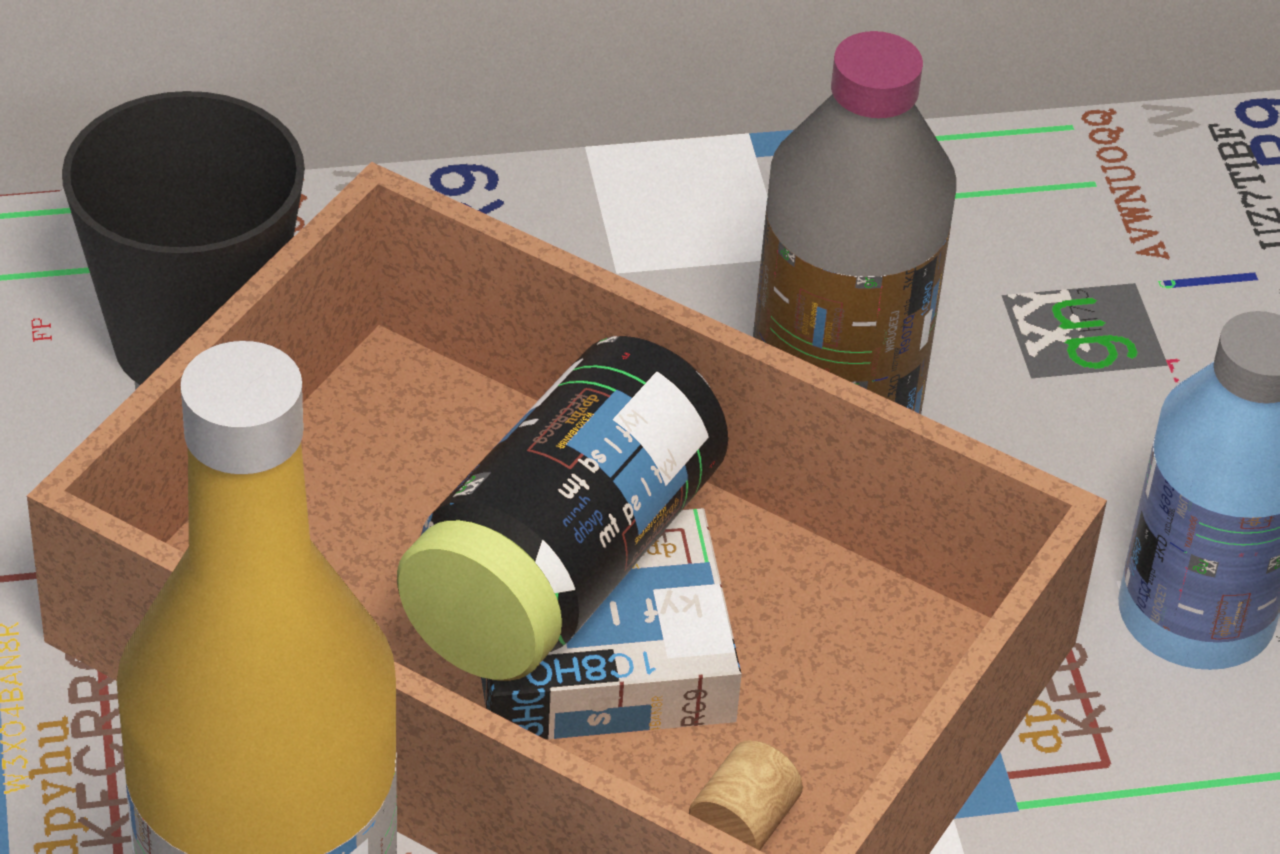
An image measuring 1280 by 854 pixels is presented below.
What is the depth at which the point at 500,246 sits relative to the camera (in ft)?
3.986

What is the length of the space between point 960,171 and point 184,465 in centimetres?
35.7

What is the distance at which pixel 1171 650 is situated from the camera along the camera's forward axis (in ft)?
3.891

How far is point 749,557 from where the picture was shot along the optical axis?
121.0cm

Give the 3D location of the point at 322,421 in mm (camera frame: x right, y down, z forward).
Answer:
(-117, -2, 1246)

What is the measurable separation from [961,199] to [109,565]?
1.338 feet

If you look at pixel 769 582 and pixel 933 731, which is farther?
pixel 769 582

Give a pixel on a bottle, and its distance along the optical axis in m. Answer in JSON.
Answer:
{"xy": [255, 649], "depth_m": 0.884}

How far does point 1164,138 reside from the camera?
138.4 cm

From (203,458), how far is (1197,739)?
17.77 inches

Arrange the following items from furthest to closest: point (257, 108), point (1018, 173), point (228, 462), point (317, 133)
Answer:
point (317, 133)
point (1018, 173)
point (257, 108)
point (228, 462)

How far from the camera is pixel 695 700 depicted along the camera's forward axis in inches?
45.08

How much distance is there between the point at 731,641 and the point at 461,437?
0.153m

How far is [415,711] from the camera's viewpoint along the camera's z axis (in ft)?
3.514

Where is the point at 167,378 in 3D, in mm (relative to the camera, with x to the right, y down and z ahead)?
(-162, -17, 1158)

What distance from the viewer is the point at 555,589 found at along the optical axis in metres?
1.101

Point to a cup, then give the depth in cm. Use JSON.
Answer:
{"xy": [178, 199], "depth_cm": 126.8}

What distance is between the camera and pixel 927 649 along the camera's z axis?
1.185 m
